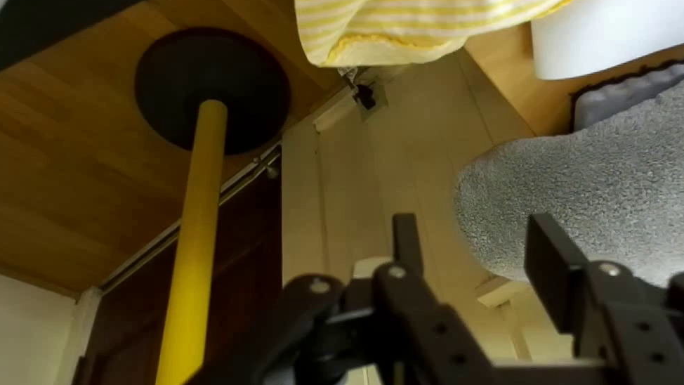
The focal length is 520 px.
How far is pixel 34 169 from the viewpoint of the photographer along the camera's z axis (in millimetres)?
1420

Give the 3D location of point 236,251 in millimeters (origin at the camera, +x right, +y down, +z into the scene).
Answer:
(-269, 150, 1351)

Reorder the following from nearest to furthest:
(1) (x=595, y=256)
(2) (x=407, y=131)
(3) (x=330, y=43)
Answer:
(3) (x=330, y=43), (1) (x=595, y=256), (2) (x=407, y=131)

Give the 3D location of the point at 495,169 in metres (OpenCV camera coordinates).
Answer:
(0.134, -0.020, 0.441)

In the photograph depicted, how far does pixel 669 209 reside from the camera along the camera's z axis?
0.372 metres

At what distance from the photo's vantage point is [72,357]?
158.2 centimetres

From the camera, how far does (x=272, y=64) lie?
1.201 metres

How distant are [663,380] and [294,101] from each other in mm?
1277

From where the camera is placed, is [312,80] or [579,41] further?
[312,80]

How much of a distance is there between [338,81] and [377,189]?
364 millimetres

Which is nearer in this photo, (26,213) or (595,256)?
(595,256)

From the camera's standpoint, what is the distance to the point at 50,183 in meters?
1.458

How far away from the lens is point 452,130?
1.004m

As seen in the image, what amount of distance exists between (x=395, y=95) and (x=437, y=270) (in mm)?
514

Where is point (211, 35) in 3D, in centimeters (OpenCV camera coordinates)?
(-28.0, -34.0, 113.4)

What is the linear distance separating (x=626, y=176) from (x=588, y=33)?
0.365 ft

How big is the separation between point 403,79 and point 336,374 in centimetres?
113.9

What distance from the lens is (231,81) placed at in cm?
119.9

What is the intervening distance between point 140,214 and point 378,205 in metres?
0.873

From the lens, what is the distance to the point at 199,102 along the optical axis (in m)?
1.228

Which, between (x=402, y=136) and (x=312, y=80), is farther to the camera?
(x=312, y=80)

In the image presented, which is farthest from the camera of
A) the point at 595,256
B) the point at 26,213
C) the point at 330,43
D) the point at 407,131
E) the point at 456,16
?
the point at 26,213

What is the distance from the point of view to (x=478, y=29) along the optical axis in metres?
0.283
